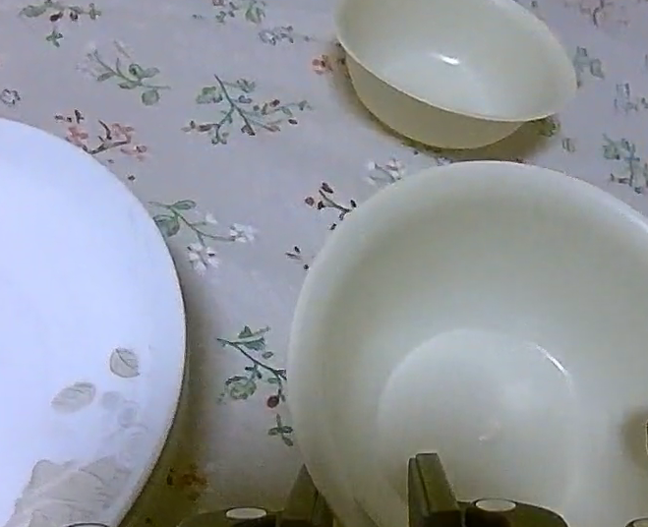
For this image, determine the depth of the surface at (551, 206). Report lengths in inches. 7.2
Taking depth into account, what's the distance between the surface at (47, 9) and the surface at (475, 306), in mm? 274
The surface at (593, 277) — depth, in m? 0.185
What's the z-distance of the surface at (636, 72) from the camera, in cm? 42.4
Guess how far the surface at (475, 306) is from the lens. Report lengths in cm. 19.3
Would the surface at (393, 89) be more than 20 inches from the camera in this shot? No
